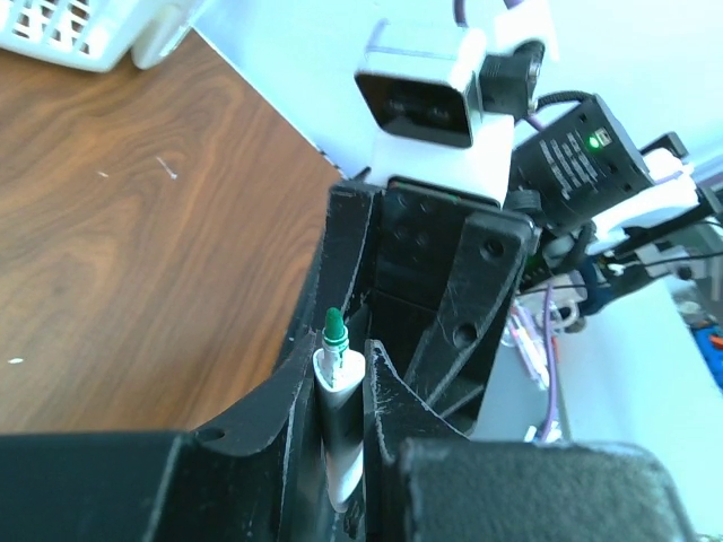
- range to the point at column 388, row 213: 18.3 centimeters.
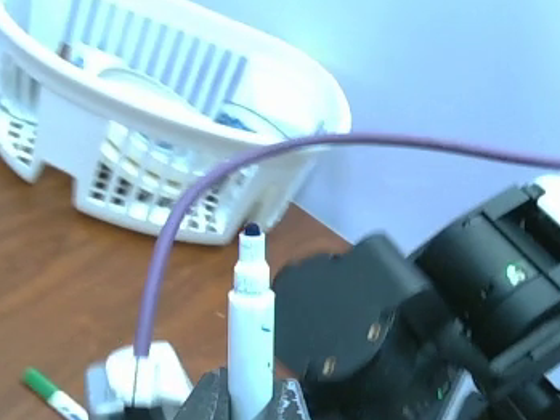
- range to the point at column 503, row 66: 75.7 centimeters.
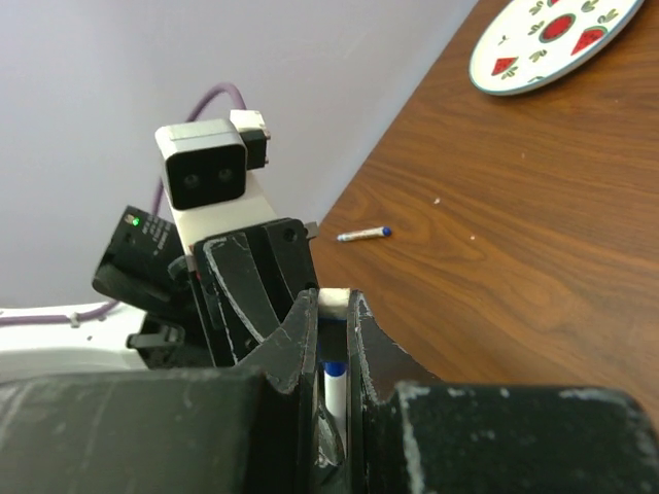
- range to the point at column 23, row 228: 54.9 centimeters.
